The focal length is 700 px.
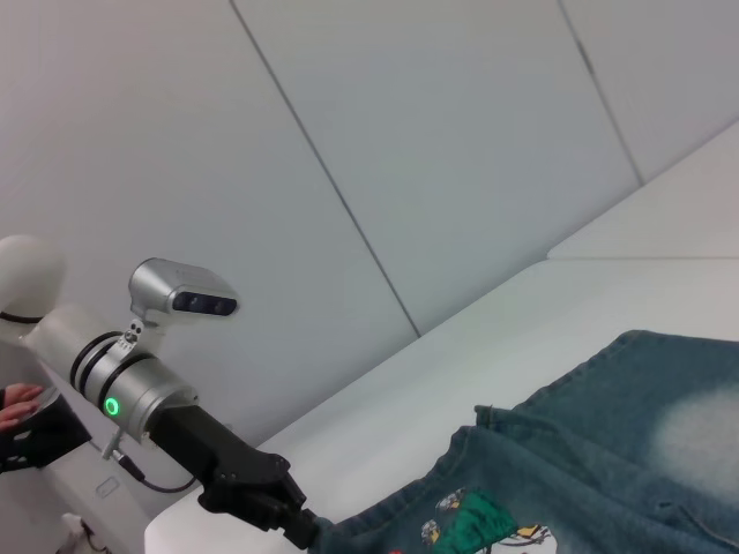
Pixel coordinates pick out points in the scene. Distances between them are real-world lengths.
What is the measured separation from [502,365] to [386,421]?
133 millimetres

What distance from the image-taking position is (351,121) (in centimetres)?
86.3

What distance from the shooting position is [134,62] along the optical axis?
77.6 centimetres

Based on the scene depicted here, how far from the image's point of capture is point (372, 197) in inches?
34.78

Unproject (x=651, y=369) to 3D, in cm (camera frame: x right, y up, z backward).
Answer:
(21.2, -7.0, -54.2)

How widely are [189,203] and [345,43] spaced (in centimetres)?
27.0

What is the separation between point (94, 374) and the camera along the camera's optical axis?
559 millimetres

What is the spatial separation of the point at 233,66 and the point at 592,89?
0.485 meters

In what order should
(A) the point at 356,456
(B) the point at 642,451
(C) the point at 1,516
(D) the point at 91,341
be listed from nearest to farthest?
(B) the point at 642,451
(D) the point at 91,341
(A) the point at 356,456
(C) the point at 1,516

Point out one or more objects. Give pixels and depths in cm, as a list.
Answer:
- shorts [625, 461]: 43.9 cm

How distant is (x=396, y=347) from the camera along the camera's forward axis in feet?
3.005

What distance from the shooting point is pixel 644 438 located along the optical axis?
0.471m

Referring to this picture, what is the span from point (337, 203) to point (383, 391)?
24.1 centimetres

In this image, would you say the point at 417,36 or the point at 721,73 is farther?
the point at 721,73

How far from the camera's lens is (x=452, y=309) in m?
0.935

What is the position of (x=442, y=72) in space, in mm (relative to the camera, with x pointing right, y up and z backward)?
(84, 263, -893)

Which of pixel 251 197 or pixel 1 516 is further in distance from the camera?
pixel 1 516

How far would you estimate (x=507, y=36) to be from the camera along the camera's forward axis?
915mm
